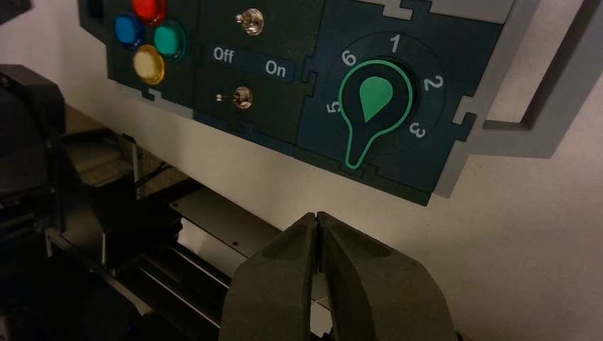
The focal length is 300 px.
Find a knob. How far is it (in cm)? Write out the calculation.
Location: (375, 100)
Edge pixels: (341, 83), (390, 131)
Size in the image = √((390 - 341)² + (131 - 83)²) = 69 px
Real size ≈ 3.9 cm
Distance = focal length · real size / size in the image = 300 · 3.9 / 69 = 17.0 cm
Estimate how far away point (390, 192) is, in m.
0.20
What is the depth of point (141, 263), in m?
0.41
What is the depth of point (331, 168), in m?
0.22
